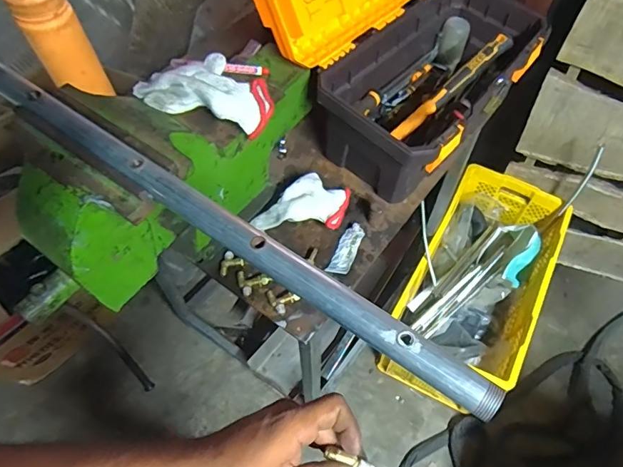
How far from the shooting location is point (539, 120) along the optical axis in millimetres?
1223

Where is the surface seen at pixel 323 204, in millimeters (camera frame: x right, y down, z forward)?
(22, -43, 691)

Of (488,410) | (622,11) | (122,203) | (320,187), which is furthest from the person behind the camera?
(622,11)

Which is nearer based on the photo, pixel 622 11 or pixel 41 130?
pixel 41 130

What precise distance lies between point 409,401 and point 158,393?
0.751 m

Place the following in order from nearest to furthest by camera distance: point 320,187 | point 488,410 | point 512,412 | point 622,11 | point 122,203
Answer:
point 488,410, point 122,203, point 320,187, point 622,11, point 512,412

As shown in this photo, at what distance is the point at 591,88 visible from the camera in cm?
110.6

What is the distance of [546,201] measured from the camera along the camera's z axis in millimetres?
1288

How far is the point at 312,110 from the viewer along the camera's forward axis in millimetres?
762

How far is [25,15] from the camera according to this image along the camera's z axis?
0.630 m

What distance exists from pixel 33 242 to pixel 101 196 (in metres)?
0.119

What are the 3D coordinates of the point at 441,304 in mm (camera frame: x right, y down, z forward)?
(388, 211, 1275)

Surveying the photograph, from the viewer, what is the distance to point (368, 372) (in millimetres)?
1335

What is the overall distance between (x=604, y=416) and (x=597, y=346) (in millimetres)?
222

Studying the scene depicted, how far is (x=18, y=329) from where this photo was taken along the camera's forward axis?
3.736ft

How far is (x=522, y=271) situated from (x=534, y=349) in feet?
0.935

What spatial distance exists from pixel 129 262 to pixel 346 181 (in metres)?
0.368

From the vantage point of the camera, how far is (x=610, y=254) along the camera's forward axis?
140.1cm

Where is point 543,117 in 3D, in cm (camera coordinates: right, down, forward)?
(65.2, -32.1, 121.4)

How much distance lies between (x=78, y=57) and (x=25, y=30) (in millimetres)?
70

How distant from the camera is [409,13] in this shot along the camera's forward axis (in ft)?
2.546

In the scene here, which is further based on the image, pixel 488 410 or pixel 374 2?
pixel 374 2

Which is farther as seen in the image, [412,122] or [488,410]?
[412,122]
